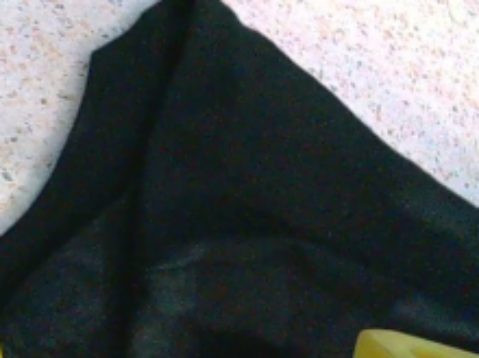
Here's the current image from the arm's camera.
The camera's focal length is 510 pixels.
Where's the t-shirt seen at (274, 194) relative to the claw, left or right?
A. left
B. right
B

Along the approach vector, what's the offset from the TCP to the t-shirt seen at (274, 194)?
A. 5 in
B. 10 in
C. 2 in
A

